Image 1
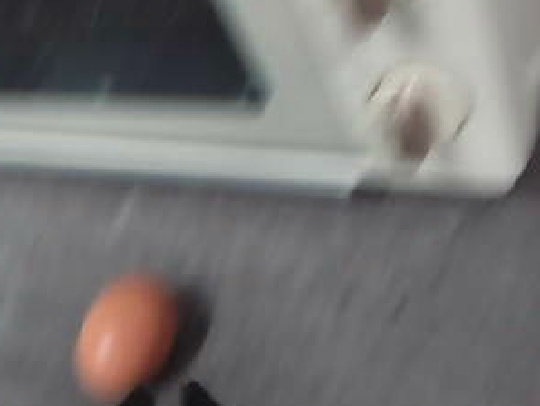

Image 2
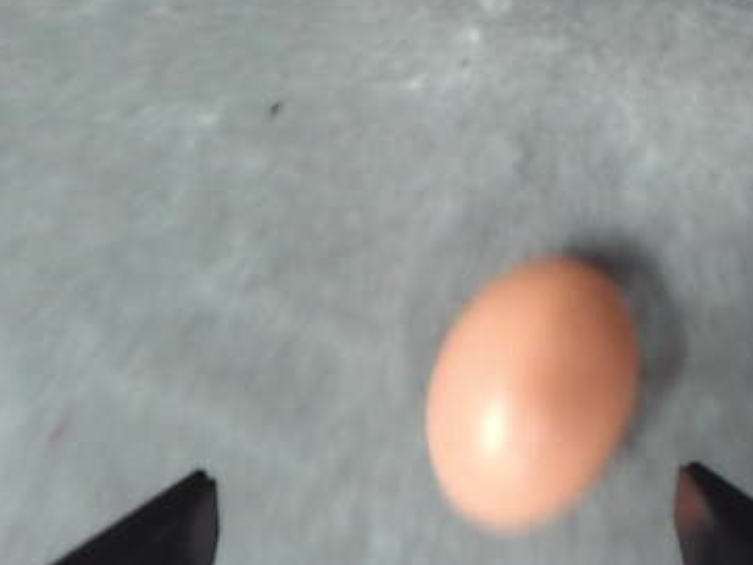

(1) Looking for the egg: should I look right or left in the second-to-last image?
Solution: left
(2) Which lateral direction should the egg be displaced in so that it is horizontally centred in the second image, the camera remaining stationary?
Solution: left
